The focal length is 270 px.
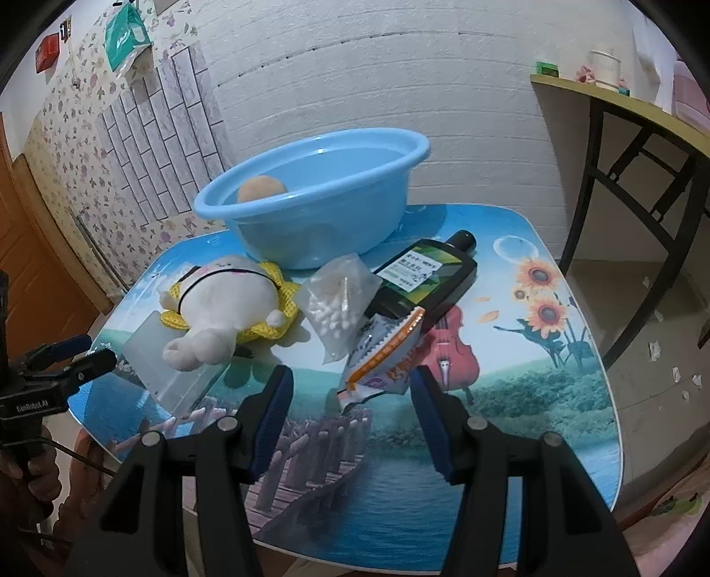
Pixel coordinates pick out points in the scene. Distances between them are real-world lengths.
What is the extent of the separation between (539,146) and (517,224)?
0.58 m

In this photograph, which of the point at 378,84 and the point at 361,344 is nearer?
the point at 361,344

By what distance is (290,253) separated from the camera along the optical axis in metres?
0.23

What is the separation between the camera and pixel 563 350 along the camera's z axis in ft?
0.47

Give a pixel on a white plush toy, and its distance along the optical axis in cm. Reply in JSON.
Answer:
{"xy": [226, 298], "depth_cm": 16.6}

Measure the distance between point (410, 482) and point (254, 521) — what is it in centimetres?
8.9

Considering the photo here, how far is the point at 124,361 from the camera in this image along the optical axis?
220mm

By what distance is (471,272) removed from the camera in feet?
0.63

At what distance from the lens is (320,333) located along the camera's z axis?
14.8 cm

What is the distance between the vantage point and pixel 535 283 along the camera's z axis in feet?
0.64

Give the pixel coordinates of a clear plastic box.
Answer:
(164,360)

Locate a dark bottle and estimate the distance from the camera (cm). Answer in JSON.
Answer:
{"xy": [426, 271], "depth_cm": 19.6}

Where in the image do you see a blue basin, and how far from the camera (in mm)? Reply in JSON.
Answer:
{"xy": [311, 178], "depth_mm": 354}

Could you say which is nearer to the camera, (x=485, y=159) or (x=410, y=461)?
(x=410, y=461)

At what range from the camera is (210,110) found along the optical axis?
590 millimetres

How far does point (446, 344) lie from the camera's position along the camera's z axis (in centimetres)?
17.3

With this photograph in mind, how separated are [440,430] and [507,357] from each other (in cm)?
11.0

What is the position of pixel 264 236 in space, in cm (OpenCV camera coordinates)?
(-7.2, -5.1, 21.2)

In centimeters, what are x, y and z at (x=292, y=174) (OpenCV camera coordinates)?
(-8.3, -17.6, 34.8)

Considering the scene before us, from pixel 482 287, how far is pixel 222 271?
19.9 centimetres

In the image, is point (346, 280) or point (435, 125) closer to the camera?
point (346, 280)

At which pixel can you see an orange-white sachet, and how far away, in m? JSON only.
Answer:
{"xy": [386, 355], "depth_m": 0.141}
